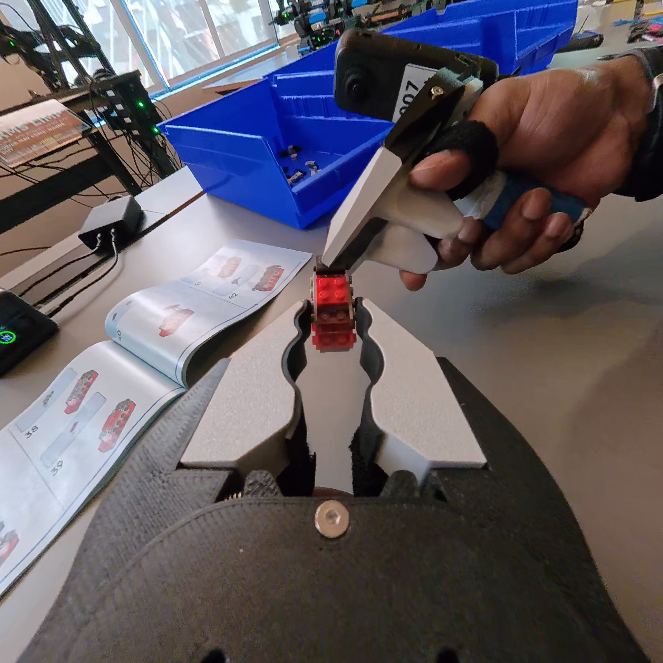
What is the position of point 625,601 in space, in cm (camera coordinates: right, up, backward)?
(11.8, -10.8, -11.1)

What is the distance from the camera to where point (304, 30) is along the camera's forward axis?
1794 mm

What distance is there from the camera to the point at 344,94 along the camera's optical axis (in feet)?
0.690

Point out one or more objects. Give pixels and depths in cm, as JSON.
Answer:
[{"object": "open instruction booklet", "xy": [150, 344], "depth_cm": 23.1}, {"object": "small red lego assembly", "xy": [333, 315], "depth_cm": 13.8}, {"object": "blue bin", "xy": [251, 172], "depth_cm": 31.4}, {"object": "grey table", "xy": [520, 358], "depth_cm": 18.3}]

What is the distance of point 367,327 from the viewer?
0.373ft

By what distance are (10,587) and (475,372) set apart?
0.304 metres

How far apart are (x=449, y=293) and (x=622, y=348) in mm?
110

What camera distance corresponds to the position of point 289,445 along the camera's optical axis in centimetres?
7.1

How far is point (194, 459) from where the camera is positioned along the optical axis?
0.210ft

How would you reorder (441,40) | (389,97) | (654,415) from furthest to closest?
(441,40)
(389,97)
(654,415)

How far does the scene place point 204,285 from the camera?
299mm

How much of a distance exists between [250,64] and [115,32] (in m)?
1.170

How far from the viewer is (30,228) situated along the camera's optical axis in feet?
5.953

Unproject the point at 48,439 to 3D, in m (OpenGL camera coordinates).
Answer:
(-0.218, -0.083, -0.214)

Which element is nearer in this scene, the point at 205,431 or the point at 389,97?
the point at 205,431

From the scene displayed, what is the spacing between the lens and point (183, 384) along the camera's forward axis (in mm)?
213

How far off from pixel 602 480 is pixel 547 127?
17.8cm

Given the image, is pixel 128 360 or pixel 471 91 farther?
pixel 128 360
